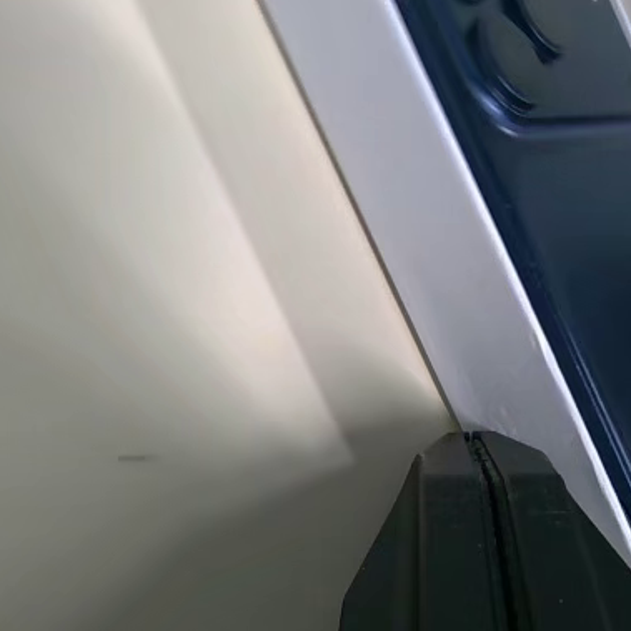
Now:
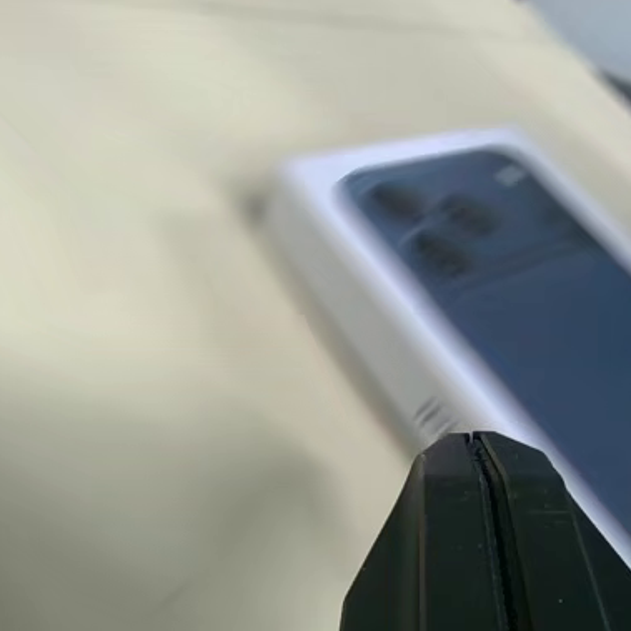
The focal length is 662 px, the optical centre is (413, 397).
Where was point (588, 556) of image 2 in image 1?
on the gripper
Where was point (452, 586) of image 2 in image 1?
on the gripper
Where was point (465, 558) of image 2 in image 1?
on the gripper
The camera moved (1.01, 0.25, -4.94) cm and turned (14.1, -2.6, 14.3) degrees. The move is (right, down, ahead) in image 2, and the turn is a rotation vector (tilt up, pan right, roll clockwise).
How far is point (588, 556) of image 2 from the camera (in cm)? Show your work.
Match in image 1: it moves with the camera, so can't triangulate
Depth by eye ≈ 6.8 cm
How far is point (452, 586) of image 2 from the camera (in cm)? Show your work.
Match in image 1: it moves with the camera, so can't triangulate
Depth by eye ≈ 6.2 cm
